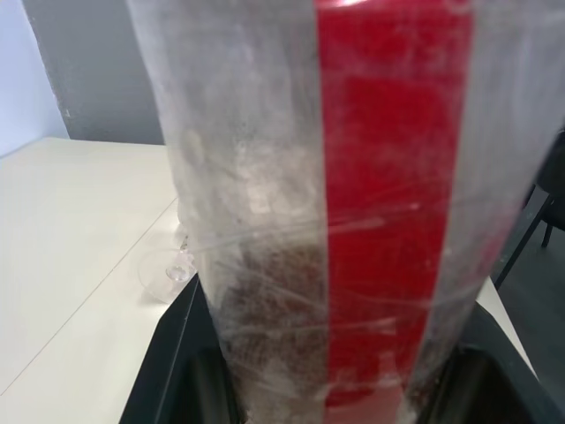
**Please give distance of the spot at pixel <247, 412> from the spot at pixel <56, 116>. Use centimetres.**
My estimate is 92.0 centimetres.

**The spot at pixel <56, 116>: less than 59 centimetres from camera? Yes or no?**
no

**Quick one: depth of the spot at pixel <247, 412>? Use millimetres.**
The camera is 64 millimetres from the spot at pixel <247, 412>.

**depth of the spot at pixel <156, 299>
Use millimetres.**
It's 348 millimetres away.

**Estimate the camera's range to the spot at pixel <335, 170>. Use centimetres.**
The spot at pixel <335, 170> sits about 5.6 centimetres away.

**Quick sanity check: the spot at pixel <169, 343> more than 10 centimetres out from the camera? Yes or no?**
no

